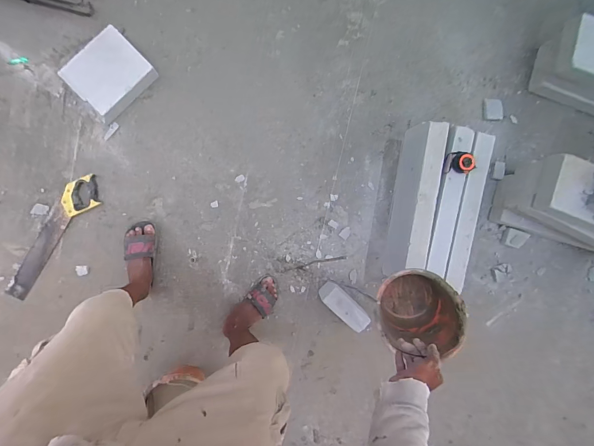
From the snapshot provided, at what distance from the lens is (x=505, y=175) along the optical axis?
1.368m

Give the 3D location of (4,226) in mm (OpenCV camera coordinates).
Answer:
(-1064, 12, 1188)

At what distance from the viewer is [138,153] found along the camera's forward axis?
1.218 m

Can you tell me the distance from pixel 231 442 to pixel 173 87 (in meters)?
1.159

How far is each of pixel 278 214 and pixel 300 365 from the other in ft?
2.110

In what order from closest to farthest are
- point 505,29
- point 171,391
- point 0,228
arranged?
point 171,391, point 0,228, point 505,29

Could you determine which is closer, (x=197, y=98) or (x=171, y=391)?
(x=171, y=391)

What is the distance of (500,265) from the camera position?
150.0 centimetres

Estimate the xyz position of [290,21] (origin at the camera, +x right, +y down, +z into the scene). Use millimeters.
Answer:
(-26, -784, 1273)

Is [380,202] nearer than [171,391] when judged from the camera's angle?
No

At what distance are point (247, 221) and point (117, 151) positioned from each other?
545 millimetres

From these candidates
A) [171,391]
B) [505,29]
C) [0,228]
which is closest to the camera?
[171,391]

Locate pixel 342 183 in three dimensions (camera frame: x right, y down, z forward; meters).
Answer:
(0.187, -0.161, 1.341)

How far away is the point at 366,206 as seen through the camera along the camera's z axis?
1.368 m

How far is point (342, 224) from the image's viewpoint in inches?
53.06

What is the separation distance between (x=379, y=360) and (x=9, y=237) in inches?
58.02

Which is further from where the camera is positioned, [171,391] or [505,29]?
[505,29]

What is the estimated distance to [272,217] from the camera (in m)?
1.307

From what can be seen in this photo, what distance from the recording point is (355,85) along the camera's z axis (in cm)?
130.0

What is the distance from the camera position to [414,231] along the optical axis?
1193 millimetres

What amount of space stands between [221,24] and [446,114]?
988 mm

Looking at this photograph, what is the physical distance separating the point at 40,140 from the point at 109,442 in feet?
3.867

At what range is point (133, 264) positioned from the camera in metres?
1.123
